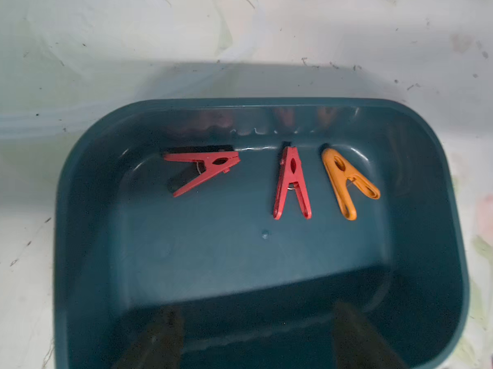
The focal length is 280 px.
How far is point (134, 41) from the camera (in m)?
0.221
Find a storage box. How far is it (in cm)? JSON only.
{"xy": [212, 263], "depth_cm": 20.6}
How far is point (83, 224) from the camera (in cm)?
15.3
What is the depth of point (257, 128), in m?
0.208
